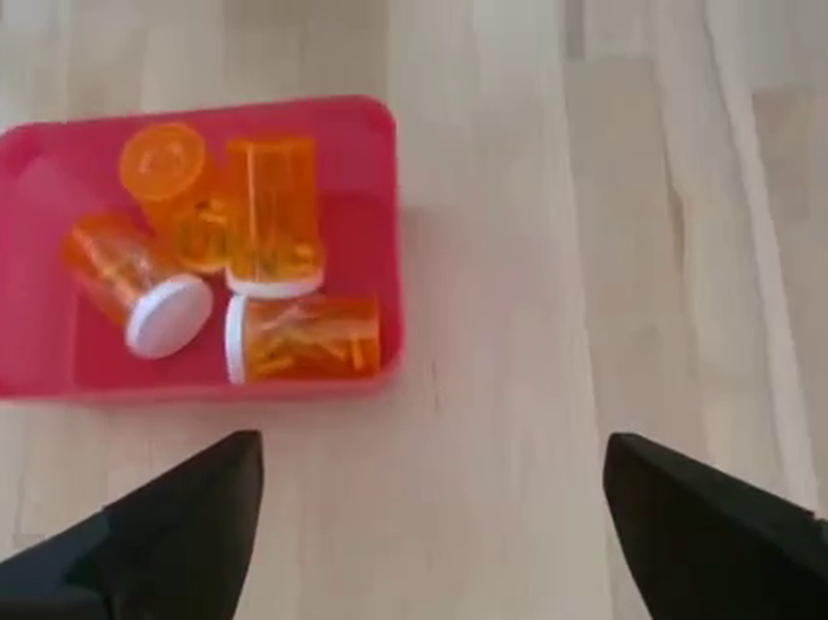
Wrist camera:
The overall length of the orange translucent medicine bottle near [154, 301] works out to 0.076 m.
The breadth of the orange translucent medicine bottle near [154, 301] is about 0.036 m.
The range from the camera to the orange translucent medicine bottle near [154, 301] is 0.276 m.
